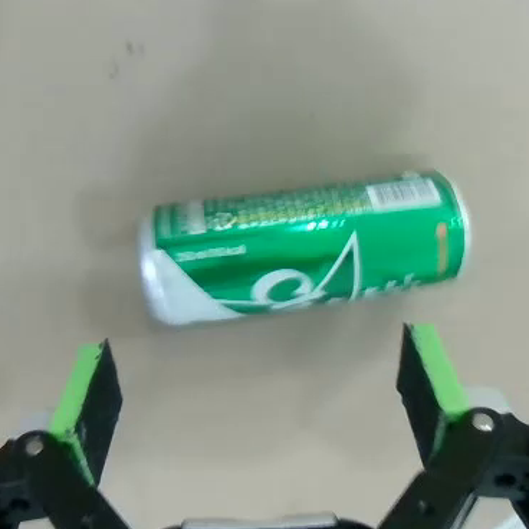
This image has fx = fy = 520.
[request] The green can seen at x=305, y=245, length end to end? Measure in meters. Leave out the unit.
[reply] 0.134
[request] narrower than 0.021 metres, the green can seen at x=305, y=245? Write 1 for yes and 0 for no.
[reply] 0
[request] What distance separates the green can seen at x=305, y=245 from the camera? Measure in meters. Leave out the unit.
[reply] 0.197
